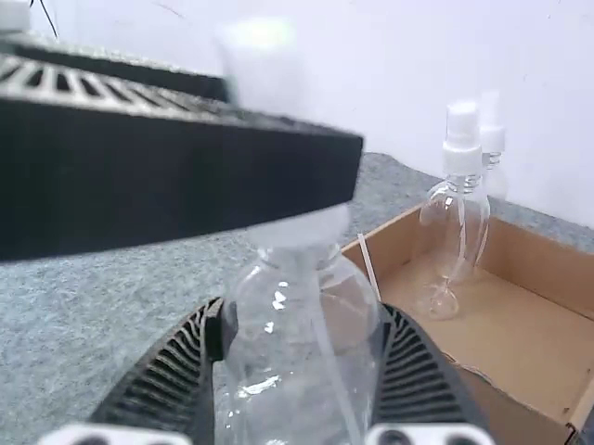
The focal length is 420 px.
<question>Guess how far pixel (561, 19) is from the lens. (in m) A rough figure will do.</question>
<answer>0.37 metres.</answer>
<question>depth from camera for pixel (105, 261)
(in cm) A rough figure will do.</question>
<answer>It's roughly 35 centimetres from the lens.</answer>
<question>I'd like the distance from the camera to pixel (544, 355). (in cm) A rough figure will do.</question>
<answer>Its depth is about 28 centimetres.</answer>
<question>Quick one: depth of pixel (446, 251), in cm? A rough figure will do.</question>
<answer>Depth: 30 centimetres.</answer>
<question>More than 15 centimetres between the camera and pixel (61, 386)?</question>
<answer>Yes.</answer>
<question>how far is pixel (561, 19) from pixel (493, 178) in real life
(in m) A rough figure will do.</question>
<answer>~0.17 metres</answer>
